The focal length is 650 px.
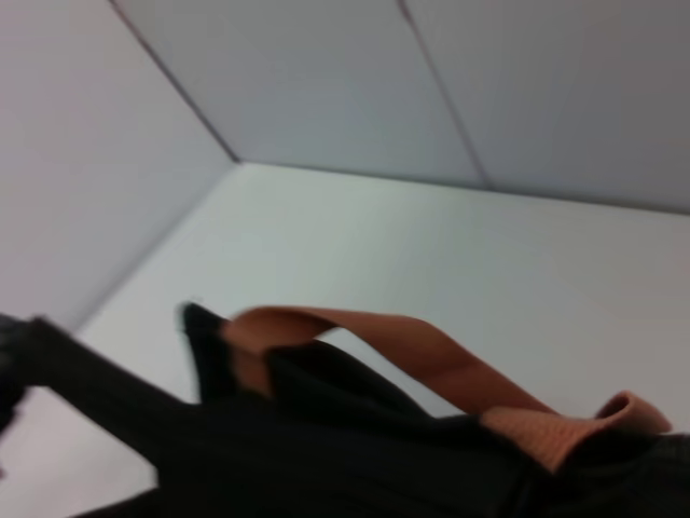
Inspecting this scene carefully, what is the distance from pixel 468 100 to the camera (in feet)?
1.596

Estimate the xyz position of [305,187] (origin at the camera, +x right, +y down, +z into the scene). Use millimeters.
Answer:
(-51, -81, 715)

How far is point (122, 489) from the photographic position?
1.754ft

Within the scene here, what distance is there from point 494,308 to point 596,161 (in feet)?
0.409

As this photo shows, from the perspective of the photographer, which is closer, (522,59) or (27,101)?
(522,59)

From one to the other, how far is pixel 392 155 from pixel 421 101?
95mm

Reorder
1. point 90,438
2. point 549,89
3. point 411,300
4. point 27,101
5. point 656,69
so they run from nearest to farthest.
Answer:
point 656,69 → point 549,89 → point 411,300 → point 90,438 → point 27,101

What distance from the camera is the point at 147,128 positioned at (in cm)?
80.8

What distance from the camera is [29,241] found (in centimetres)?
73.8

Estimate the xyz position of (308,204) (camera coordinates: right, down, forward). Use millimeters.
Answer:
(-46, -59, 687)

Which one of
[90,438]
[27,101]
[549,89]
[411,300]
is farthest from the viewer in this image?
[27,101]

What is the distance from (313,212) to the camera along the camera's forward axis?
0.672m

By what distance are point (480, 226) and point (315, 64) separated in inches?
8.00

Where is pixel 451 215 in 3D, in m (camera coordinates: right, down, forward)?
(0.086, -0.039, 0.565)

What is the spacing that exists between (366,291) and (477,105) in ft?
0.575

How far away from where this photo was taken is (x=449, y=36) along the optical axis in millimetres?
444

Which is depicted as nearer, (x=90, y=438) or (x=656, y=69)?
(x=656, y=69)

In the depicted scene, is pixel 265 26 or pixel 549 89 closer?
pixel 549 89

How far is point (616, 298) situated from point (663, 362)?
0.187ft

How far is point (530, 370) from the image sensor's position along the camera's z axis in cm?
42.4

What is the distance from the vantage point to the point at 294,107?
0.666 m

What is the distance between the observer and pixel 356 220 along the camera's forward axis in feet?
2.051

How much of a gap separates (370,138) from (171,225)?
0.340 m
